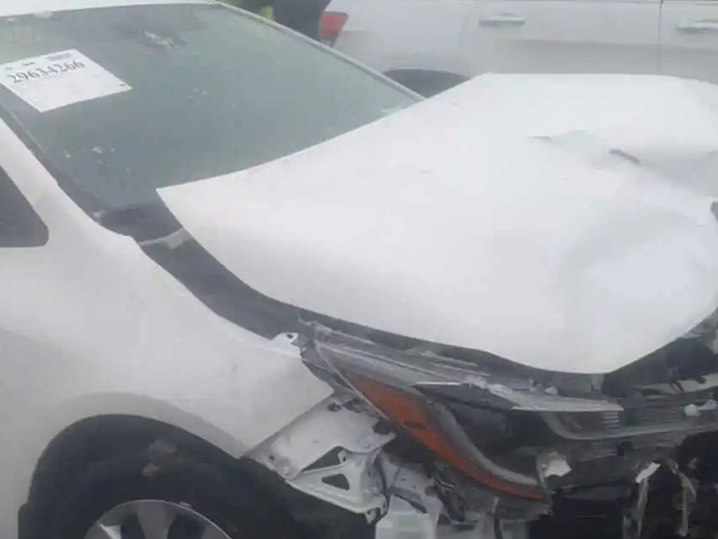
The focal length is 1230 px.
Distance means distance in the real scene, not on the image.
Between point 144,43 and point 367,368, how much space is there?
1658 mm

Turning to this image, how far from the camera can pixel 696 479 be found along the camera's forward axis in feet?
9.45

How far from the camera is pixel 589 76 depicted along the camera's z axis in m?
3.70

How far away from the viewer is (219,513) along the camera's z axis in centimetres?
252

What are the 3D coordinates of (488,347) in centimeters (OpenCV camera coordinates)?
(24, 15, 231)

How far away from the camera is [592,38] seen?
6.48 m

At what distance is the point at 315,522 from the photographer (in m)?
2.44

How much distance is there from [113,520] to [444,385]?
0.90 metres

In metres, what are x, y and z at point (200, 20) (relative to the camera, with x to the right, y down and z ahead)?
(-0.50, -0.78, 3.92)

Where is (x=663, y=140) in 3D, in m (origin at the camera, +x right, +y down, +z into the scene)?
(0.71, -0.30, 3.04)

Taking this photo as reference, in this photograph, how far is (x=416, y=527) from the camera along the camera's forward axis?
7.73ft

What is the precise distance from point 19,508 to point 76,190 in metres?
0.77

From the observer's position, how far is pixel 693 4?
6248mm

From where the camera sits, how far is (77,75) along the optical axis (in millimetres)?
3249

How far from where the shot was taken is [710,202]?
2.96 meters

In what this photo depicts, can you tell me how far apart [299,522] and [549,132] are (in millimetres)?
1174
